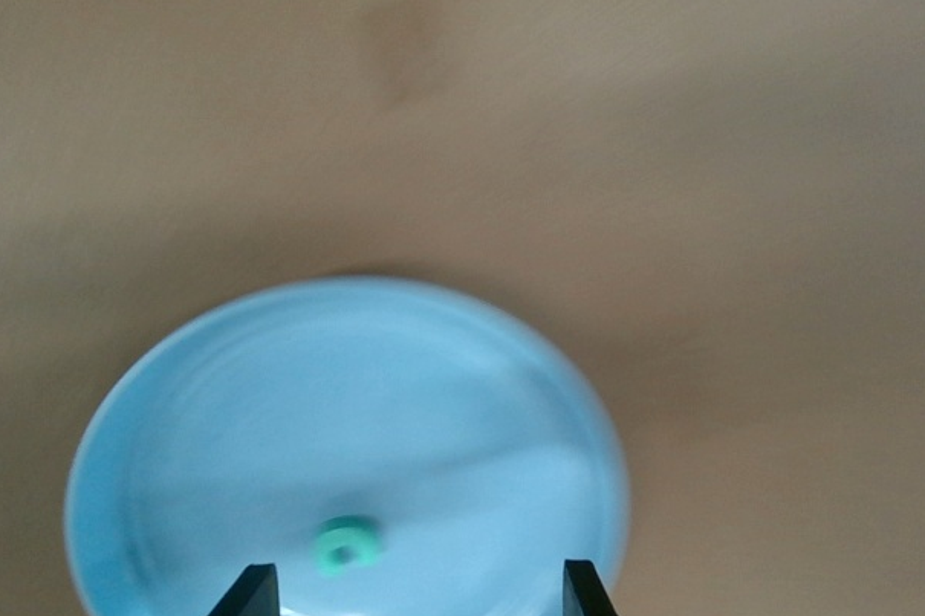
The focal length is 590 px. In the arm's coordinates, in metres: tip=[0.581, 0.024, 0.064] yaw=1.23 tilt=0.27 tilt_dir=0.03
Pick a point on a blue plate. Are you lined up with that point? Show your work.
Blue plate: at (379, 437)
Going straight down, the gripper lands at: (414, 461)
Error right in the image ≈ -0.013 m
Error up in the image ≈ 0.011 m
Image right, in the arm's axes = (cos(yaw), sin(yaw)) = (cos(1.23), sin(1.23)) = (0.334, 0.942)
Image up, in the arm's axes = (-sin(yaw), cos(yaw)) = (-0.942, 0.334)
Move = error right × image right + error up × image up = -0.013 × (0.334, 0.942) + 0.011 × (-0.942, 0.334) = (-0.015, -0.009) m
New position = tip + move = (0.581, 0.024) + (-0.015, -0.009) = (0.566, 0.015) m
Length of the move = √((-0.015)² + (-0.009)²) = 0.017 m
Lined up (within 0.02 m)? 0.017 < 0.02, so yes
